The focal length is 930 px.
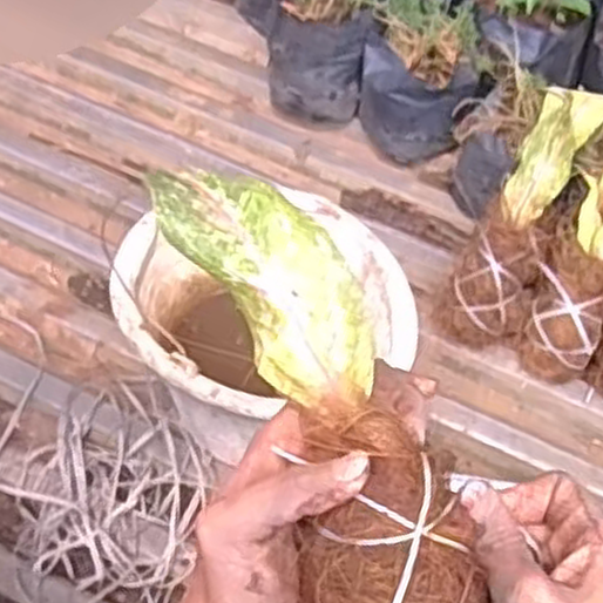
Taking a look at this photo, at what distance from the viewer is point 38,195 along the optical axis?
1.064 m

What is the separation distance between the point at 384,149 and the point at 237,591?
0.790m

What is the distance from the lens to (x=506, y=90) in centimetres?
101.0

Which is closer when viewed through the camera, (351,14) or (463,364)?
(463,364)

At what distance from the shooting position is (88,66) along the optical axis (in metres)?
1.180

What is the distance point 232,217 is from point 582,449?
23.99 inches

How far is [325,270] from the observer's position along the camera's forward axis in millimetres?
376

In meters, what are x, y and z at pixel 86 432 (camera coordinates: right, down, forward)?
(-0.201, 0.123, 0.872)

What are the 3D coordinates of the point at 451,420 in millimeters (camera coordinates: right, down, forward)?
(146, 117, 896)

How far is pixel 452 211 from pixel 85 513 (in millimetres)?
507

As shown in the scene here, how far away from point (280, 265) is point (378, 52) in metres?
0.716

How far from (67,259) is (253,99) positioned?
0.317 metres

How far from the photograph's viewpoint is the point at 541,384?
91.0 centimetres

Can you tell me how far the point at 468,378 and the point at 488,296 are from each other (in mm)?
93

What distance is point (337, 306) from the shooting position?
0.376 meters

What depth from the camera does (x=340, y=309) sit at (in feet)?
1.233

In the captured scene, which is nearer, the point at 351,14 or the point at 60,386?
the point at 60,386

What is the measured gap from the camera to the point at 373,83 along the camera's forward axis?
1036 mm

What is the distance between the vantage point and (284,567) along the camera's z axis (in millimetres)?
370

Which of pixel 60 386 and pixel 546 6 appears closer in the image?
pixel 60 386

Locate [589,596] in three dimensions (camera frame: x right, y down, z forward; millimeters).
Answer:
(111, 114, 347)
